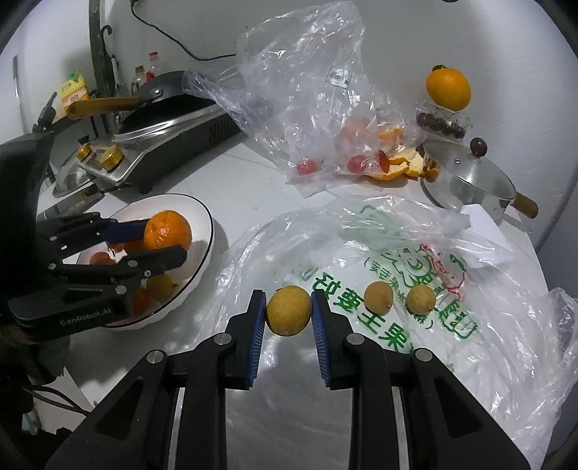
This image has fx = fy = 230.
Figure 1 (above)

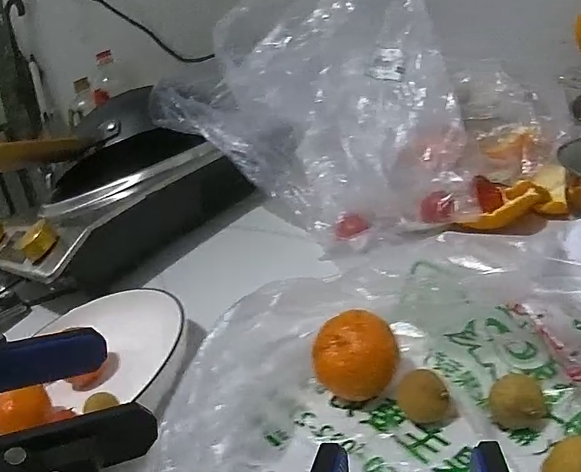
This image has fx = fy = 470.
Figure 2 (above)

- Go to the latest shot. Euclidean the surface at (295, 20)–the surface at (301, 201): 16.7 cm
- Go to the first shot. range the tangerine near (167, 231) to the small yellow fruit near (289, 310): 11.8 cm
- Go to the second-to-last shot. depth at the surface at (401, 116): 33.5 cm
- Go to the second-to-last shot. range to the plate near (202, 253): 18.7 cm
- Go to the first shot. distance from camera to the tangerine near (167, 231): 16.1 cm
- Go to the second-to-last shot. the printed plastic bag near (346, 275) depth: 20.1 cm
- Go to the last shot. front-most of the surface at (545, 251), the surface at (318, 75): the surface at (545, 251)
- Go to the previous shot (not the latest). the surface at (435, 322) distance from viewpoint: 15.8 cm
